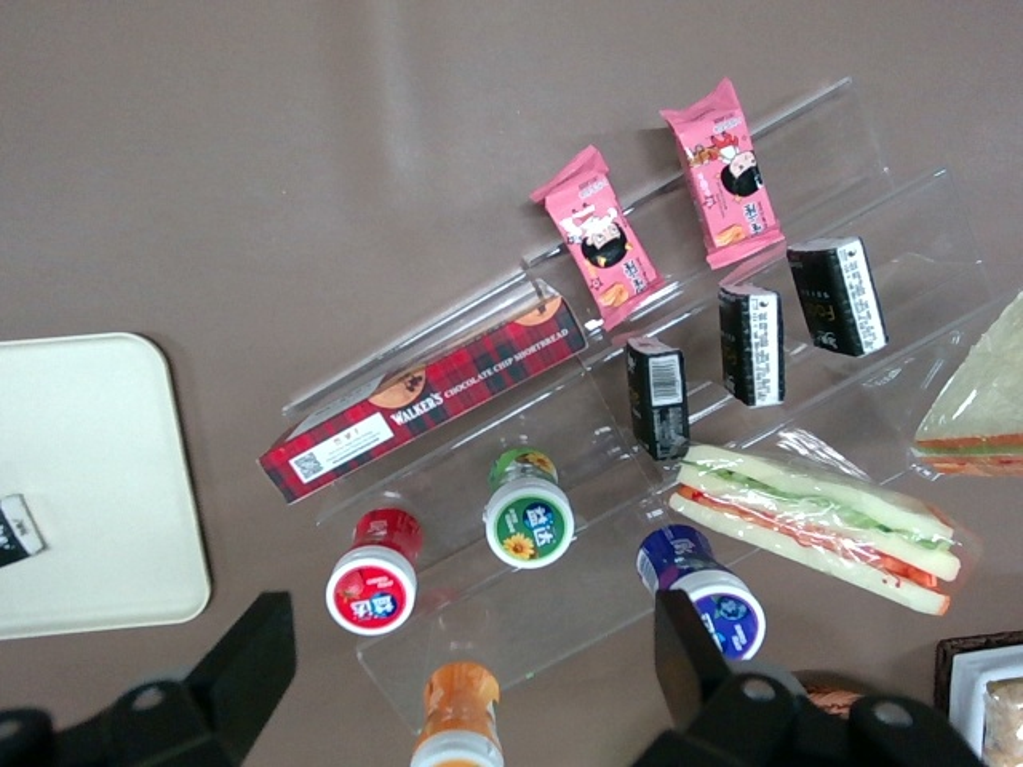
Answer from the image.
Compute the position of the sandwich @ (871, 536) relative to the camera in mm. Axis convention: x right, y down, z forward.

(185, 80, 320)

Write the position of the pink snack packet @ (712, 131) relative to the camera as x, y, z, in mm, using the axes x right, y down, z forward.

(137, -180, 435)

